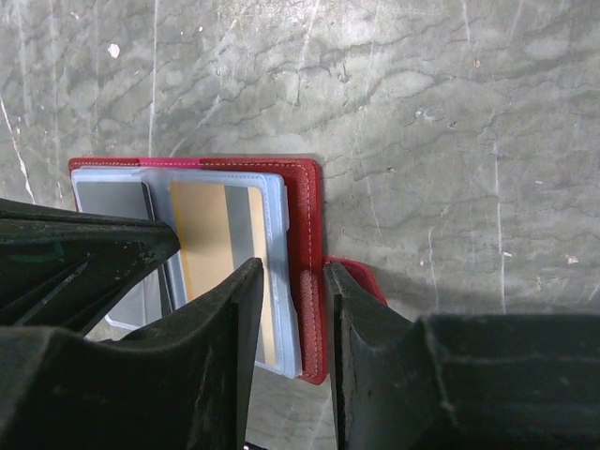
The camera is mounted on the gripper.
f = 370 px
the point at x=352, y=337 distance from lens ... 7.0 centimetres
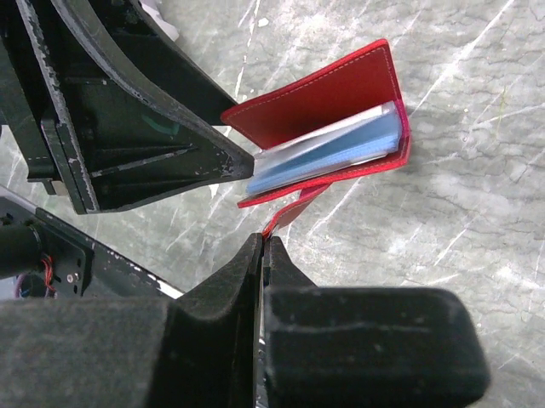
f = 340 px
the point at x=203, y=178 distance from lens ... 17.4 centimetres
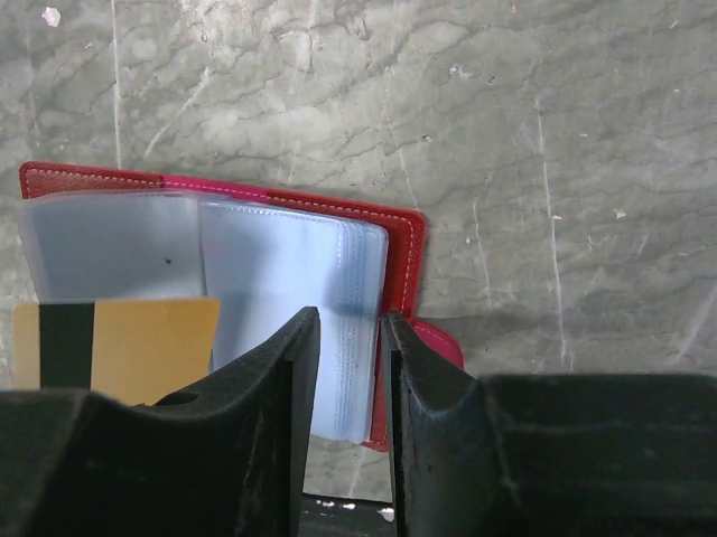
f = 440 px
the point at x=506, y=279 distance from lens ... 14.9 centimetres
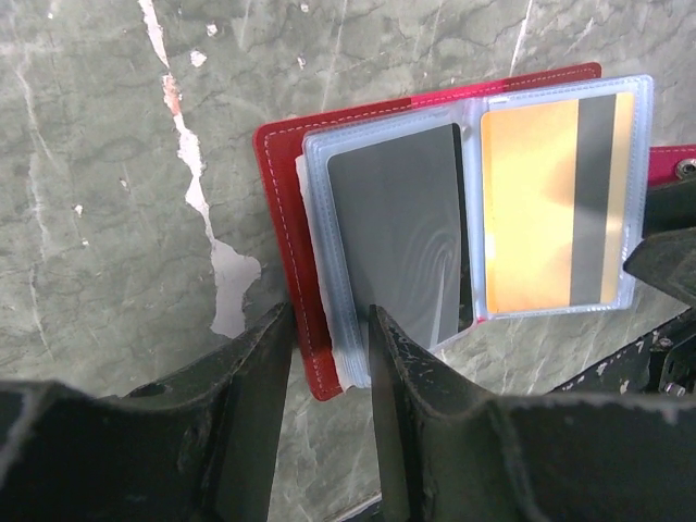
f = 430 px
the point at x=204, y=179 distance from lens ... 12.7 centimetres
